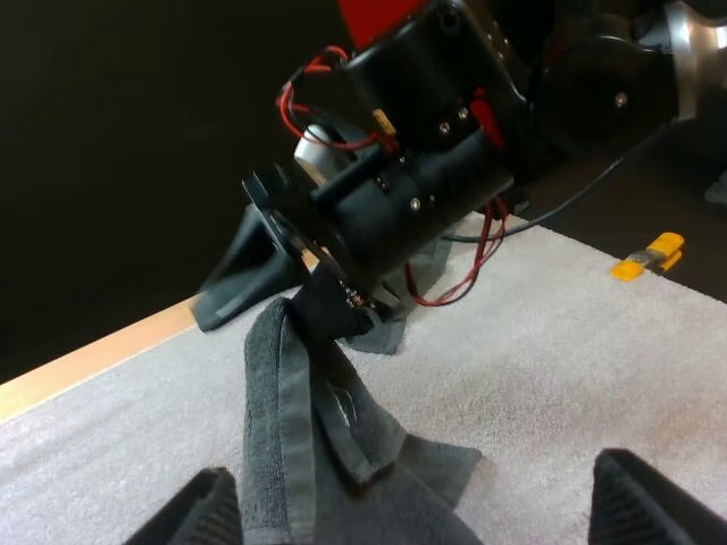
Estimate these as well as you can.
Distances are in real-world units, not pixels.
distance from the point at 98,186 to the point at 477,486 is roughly 75.4 centimetres
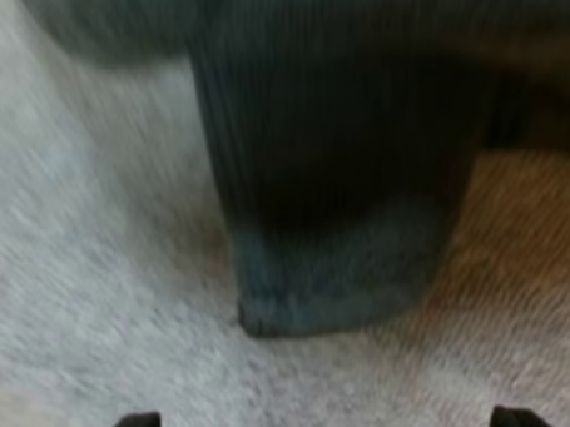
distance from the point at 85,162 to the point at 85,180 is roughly 0.6 centimetres
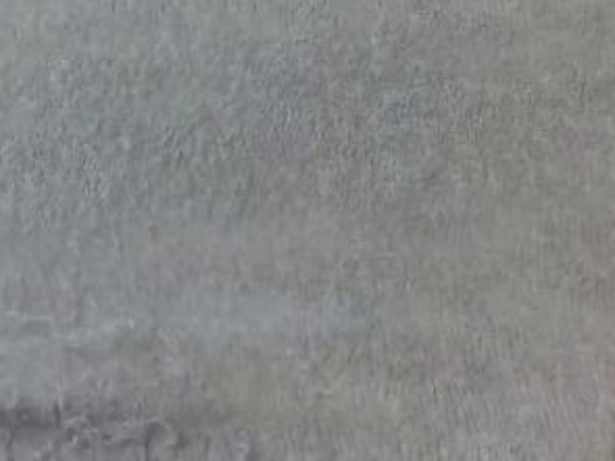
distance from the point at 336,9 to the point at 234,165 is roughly 7.6 centimetres
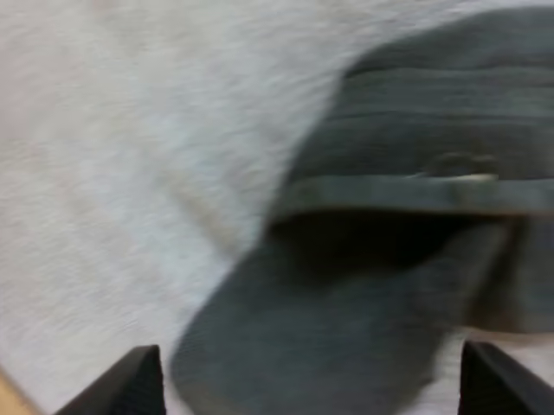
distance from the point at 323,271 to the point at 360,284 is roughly 2.0 centimetres
